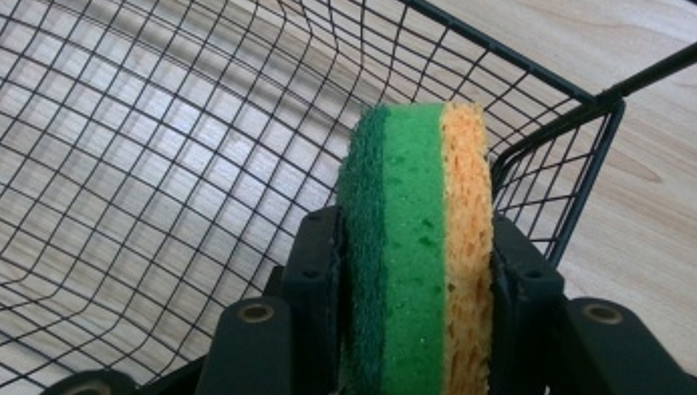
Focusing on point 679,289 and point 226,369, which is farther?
point 679,289

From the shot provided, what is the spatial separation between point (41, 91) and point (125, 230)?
69 mm

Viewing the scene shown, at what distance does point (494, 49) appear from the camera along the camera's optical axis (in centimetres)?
11.7

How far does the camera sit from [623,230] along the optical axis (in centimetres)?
18.6

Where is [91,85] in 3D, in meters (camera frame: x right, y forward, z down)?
(-0.108, 0.189, -0.047)

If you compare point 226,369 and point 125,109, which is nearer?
point 226,369

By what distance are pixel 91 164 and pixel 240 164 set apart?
2.39 inches

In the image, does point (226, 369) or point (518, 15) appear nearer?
point (226, 369)

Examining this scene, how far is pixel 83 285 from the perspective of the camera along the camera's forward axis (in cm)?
17.6

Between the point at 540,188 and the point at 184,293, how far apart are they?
0.156 meters

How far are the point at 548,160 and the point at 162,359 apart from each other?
0.596ft

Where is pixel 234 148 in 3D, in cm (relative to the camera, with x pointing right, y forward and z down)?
(-4.8, 18.7, -2.1)

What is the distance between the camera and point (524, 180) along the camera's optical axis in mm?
187

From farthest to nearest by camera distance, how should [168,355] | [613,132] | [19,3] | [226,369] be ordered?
[19,3]
[168,355]
[613,132]
[226,369]

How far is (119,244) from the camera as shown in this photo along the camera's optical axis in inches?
7.04

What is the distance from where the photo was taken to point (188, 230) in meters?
0.181

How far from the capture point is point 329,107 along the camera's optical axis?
190 millimetres

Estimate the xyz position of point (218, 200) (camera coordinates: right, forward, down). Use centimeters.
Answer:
(-5.4, 18.3, 0.1)

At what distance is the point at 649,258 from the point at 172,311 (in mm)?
202

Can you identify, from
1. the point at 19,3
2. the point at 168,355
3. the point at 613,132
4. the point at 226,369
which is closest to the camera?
the point at 226,369

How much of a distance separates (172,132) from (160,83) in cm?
2.2

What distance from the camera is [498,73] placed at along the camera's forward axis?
19.6cm

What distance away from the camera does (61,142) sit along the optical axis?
0.185 meters
